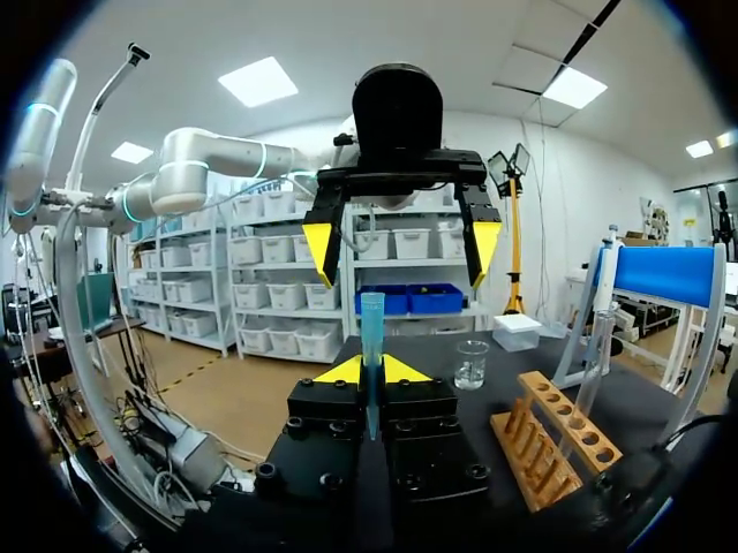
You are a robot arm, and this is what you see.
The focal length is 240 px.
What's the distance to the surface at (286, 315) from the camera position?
Depth: 200.4 cm.
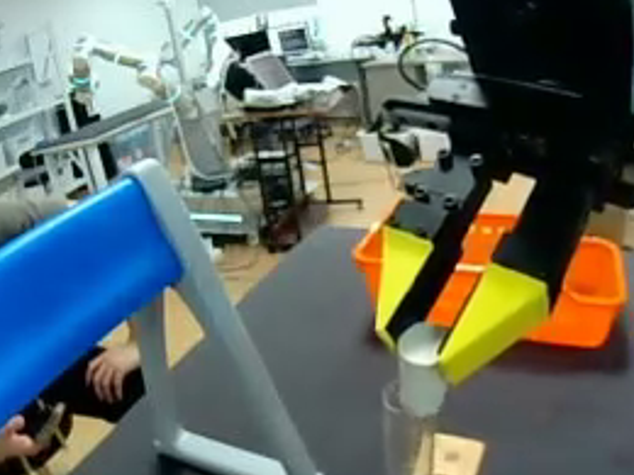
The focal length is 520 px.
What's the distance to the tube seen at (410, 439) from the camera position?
Depth: 16.8 cm.
